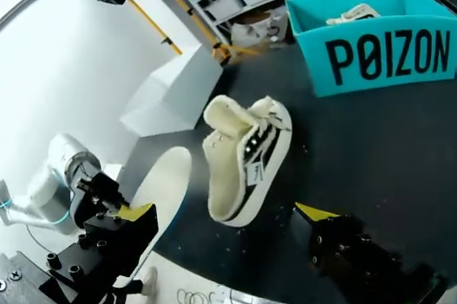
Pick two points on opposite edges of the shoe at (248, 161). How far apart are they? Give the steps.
Physical size ≈ 13.2 cm
Edges: (207, 161), (281, 162)
Apparent size = √((281 - 207)² + (162 - 161)²) = 74 px
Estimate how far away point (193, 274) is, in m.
1.03
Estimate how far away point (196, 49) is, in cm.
57.9
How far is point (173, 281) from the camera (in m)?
1.08
